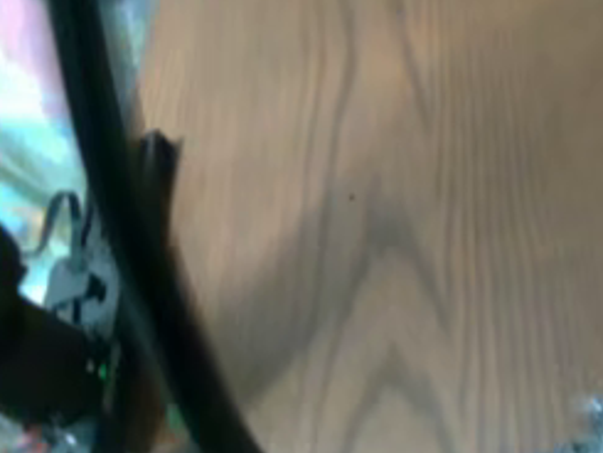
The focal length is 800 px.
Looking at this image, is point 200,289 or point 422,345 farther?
point 200,289

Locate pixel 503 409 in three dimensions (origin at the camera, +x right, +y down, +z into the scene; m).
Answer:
(0.092, 0.084, 0.358)

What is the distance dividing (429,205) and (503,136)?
0.191 feet

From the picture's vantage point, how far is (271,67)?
0.611 meters

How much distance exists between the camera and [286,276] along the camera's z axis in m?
0.480

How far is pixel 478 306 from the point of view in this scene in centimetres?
39.4

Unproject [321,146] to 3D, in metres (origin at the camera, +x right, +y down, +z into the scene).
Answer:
(0.014, -0.053, 0.530)

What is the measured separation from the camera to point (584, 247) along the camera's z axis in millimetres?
379

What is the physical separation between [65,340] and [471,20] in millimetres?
320

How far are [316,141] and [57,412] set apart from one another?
22.8 cm

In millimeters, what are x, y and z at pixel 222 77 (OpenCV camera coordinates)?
(-60, -118, 642)

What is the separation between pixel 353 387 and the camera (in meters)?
0.410

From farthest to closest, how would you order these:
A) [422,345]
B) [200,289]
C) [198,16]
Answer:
1. [198,16]
2. [200,289]
3. [422,345]

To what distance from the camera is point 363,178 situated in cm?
49.2

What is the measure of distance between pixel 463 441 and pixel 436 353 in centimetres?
4.9

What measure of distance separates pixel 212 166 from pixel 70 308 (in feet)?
0.454

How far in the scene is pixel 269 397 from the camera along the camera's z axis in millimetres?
436

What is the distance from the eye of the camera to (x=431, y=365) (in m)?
0.391

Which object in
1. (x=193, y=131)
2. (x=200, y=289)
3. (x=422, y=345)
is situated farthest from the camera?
(x=193, y=131)

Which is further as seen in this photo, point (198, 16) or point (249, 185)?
point (198, 16)

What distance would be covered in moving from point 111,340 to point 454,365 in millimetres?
218

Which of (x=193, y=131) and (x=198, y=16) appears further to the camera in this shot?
(x=198, y=16)

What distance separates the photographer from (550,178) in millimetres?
413
